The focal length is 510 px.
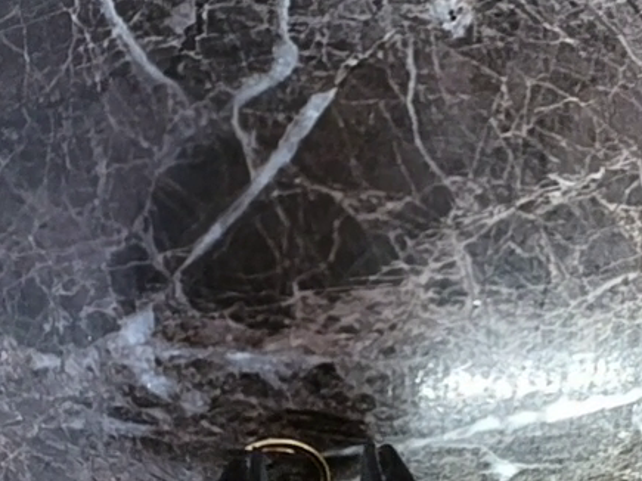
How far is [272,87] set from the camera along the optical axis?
0.090 meters

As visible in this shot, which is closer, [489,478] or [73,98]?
[73,98]

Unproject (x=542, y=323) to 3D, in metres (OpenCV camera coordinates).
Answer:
(0.048, 0.019, 0.102)

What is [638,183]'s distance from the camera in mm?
98

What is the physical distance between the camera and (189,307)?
9.6 centimetres

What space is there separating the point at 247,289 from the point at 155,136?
3.4cm

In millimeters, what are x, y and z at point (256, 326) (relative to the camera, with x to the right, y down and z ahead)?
(-13, 17, 98)

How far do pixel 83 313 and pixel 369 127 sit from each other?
6.8 centimetres

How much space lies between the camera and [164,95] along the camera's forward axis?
8.9cm

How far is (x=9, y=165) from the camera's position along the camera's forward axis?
0.089m

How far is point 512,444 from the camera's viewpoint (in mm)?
107

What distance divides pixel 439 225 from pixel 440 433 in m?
0.047

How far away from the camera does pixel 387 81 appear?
3.57 inches

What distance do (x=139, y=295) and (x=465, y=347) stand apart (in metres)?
0.067

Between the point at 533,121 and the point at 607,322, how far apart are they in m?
0.050

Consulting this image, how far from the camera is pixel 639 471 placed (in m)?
0.114

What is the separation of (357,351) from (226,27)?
0.068 metres

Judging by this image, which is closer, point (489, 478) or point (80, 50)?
point (80, 50)

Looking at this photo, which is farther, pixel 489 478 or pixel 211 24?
pixel 489 478

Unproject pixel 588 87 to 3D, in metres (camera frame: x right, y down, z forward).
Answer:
(0.057, -0.031, 0.093)

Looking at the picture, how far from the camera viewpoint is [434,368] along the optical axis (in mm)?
102
